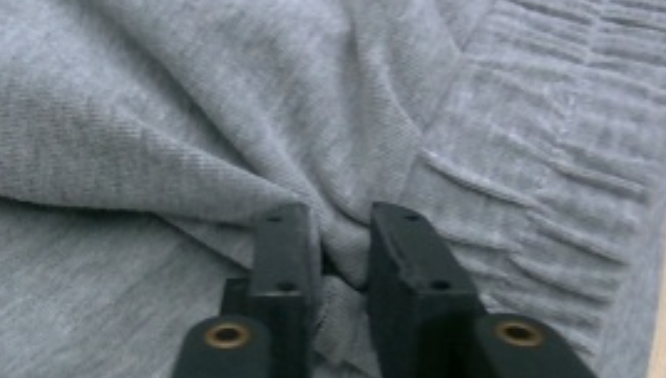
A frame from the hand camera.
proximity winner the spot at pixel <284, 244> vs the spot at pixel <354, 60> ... the spot at pixel <284, 244>
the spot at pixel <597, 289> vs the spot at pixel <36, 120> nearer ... the spot at pixel <36, 120>
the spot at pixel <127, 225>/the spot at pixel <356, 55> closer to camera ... the spot at pixel <127, 225>
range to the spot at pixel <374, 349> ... 10 centimetres
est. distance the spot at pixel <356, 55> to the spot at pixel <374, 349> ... 7 centimetres
